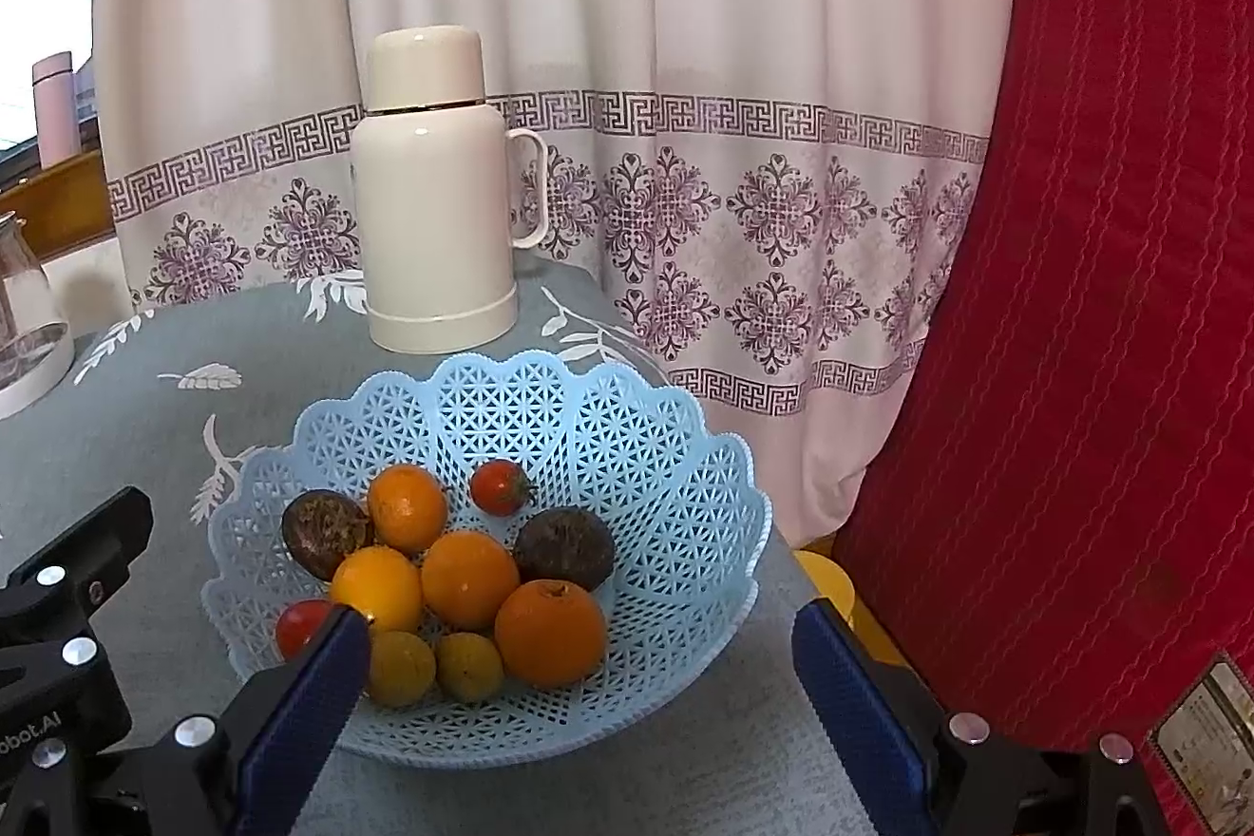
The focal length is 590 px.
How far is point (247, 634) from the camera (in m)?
0.168
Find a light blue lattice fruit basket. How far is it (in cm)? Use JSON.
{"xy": [599, 440], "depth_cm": 28.8}
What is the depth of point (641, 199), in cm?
60.1
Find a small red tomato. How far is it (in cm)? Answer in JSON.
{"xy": [500, 486], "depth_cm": 26.8}
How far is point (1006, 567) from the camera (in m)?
0.745
